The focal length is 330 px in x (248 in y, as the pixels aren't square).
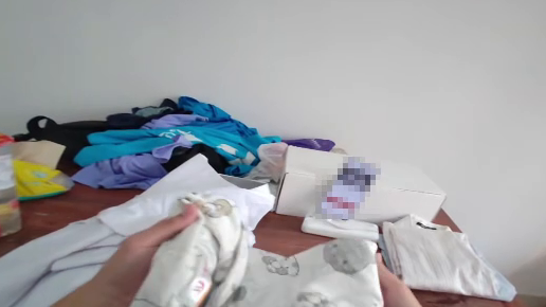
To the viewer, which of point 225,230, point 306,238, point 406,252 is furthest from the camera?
point 306,238

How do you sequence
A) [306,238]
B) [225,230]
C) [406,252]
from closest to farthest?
1. [225,230]
2. [406,252]
3. [306,238]

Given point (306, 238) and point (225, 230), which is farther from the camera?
point (306, 238)

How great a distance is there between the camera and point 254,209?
21.48 inches

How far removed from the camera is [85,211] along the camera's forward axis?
0.616 m

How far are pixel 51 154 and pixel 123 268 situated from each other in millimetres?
511

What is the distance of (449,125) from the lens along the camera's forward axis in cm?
108.4

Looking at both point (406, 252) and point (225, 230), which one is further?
point (406, 252)

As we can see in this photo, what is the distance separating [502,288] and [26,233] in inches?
29.21

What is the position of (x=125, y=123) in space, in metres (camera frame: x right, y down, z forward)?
(-0.341, -0.087, 0.883)

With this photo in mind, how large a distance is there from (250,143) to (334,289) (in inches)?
24.02

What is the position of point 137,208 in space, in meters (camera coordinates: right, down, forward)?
(-0.209, 0.118, 0.551)

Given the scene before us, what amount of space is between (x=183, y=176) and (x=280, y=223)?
0.215 meters

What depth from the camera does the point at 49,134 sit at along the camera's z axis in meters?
0.814

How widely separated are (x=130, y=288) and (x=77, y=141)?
23.36 inches

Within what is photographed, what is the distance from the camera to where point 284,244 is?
56.0 centimetres

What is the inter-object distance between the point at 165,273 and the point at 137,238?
55 millimetres

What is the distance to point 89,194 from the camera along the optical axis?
677mm

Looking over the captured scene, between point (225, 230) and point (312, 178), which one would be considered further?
point (312, 178)

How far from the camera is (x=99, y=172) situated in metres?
0.731

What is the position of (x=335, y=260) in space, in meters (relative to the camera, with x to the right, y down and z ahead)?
(0.072, 0.163, 0.355)

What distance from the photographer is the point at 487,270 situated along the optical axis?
433 millimetres

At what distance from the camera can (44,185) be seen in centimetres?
65.3
